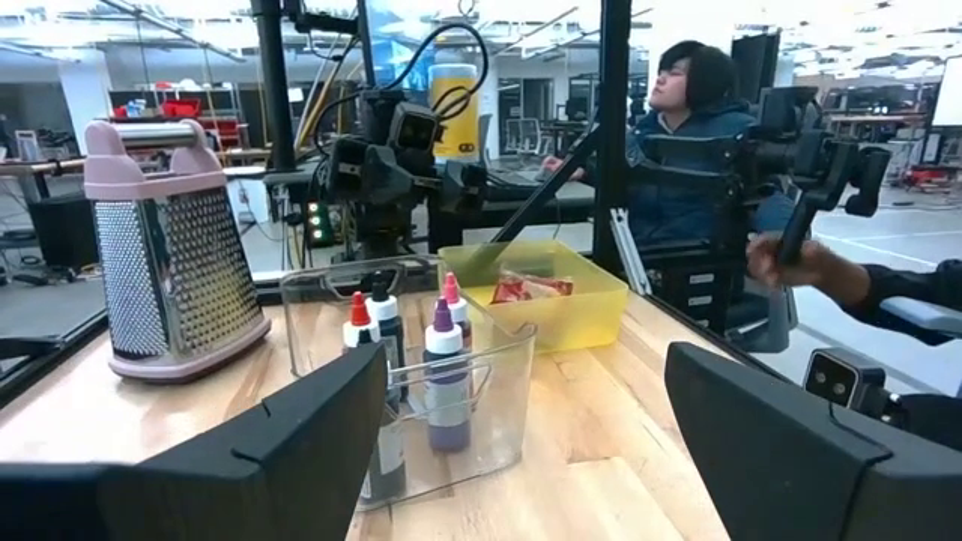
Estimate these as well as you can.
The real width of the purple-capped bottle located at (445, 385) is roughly 2.5 centimetres.
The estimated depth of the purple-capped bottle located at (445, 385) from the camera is 31.1 centimetres.
